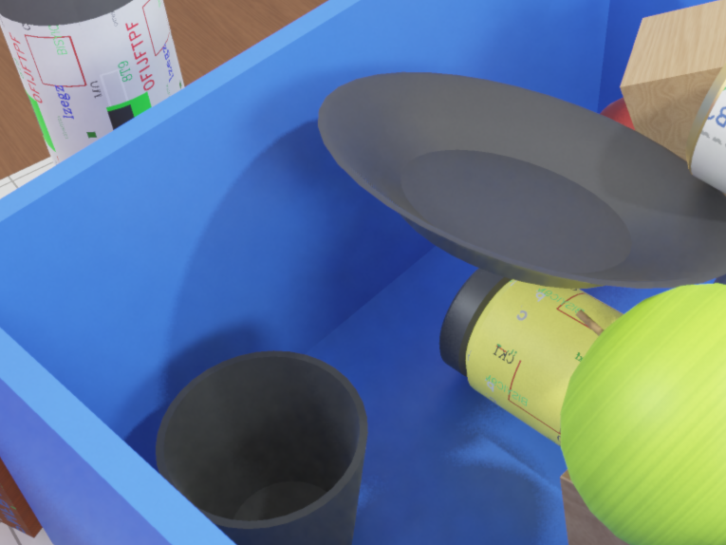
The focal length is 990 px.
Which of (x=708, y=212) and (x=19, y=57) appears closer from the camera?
(x=708, y=212)

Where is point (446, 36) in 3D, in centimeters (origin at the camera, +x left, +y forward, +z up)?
(-3.8, 44.9, 10.7)

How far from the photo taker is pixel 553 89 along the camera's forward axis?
54.7 centimetres

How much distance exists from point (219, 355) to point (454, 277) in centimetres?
14.0

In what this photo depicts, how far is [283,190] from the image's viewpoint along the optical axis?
41.4 cm

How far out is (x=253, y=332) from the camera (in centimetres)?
44.6

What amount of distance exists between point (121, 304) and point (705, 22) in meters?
0.269

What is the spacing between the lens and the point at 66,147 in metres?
0.490

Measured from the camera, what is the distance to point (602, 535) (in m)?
0.338

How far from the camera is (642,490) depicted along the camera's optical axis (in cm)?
26.0

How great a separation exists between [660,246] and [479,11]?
171mm

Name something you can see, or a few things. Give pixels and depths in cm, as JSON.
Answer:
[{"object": "cup", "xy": [269, 452], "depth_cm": 42.0}, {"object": "plate", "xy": [530, 183], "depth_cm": 37.0}]

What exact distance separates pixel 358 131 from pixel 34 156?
69.89 inches

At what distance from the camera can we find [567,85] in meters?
0.557

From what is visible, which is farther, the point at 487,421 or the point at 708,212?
the point at 487,421

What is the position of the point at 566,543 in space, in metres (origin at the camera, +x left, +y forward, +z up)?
(-0.083, 0.405, -0.111)

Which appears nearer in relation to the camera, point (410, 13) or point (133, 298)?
point (133, 298)

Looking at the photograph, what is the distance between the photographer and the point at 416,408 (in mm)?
458
